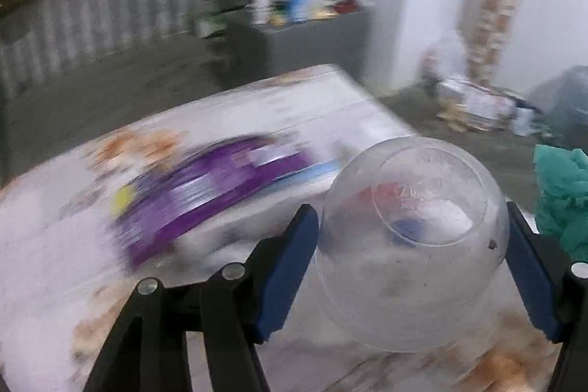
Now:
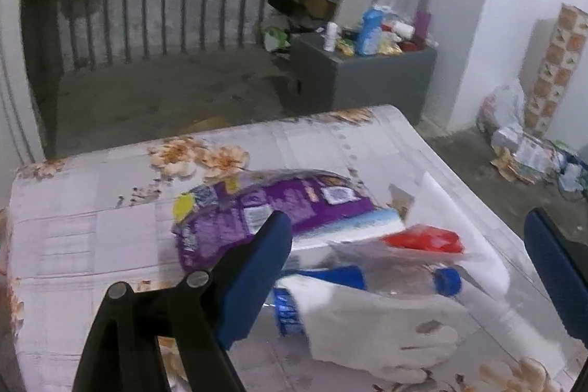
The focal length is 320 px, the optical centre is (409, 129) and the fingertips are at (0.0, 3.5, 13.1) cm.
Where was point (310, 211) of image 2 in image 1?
[242, 177]
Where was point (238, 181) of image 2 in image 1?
[172, 161]
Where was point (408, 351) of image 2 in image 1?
[377, 318]
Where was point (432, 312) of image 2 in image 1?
[393, 270]
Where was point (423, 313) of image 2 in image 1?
[385, 271]
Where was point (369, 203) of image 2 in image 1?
[303, 158]
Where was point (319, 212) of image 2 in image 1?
[250, 175]
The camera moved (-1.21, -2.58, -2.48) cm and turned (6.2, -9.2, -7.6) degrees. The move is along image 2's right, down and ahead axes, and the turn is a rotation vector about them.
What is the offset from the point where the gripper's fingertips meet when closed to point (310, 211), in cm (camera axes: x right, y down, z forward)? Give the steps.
Match in image 1: (242, 177)
Lens distortion: too large to triangulate
Estimated depth: about 27.3 cm
Right of the camera: about -9.0 cm
Down from the camera: about 7.4 cm
Offset = (right, down, depth) - fingertips = (-9.0, 7.4, 27.3) - (0.0, 3.5, 13.1) = (-9.0, 3.9, 14.2) cm
Between the fingers? no
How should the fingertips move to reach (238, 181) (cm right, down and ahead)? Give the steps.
Match in image 1: (172, 161)
Lens distortion: too large to triangulate
Estimated depth: about 31.6 cm
Right of the camera: about -19.0 cm
Down from the camera: about 5.9 cm
Offset = (right, down, depth) - fingertips = (-19.0, 5.9, 31.6) - (0.0, 3.5, 13.1) = (-19.0, 2.4, 18.5) cm
Between the fingers? no
